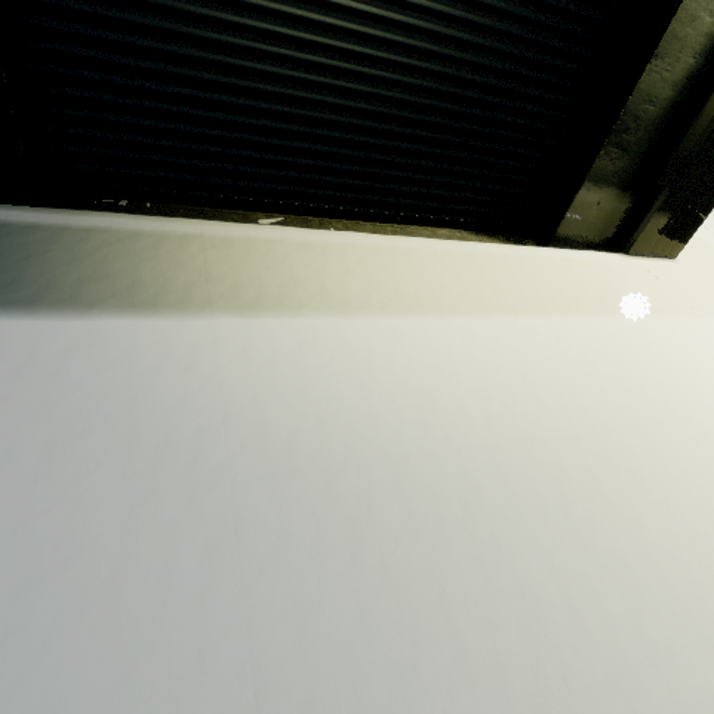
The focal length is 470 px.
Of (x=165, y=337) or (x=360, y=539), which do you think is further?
(x=165, y=337)

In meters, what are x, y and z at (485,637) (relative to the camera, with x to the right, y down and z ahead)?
(0.57, 1.22, 2.03)

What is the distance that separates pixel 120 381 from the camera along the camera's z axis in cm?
263

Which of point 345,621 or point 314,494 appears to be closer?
point 345,621

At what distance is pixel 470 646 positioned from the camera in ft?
6.54

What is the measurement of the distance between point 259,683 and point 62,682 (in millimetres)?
649

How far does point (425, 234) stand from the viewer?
16.7 feet

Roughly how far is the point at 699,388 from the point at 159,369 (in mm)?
4181

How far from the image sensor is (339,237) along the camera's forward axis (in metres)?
4.31

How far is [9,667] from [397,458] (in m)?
1.76

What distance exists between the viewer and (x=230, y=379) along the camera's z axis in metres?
2.79

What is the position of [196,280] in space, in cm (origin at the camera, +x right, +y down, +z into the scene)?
(-111, -53, 339)

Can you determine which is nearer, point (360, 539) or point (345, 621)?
point (345, 621)

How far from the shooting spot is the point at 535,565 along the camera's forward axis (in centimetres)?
232

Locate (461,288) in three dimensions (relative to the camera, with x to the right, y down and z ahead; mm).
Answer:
(937, -613, 4148)

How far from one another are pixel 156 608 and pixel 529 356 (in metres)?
2.93

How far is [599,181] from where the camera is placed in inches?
197

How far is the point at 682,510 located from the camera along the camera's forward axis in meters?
2.80

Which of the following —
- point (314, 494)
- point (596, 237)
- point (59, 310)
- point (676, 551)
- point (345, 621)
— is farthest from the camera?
point (596, 237)

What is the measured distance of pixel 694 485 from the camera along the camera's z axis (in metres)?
2.99

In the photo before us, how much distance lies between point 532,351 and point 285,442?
2.16 m

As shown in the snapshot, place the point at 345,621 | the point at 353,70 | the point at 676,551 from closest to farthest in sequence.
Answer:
the point at 345,621 → the point at 676,551 → the point at 353,70

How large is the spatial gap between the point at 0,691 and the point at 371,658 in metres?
1.25
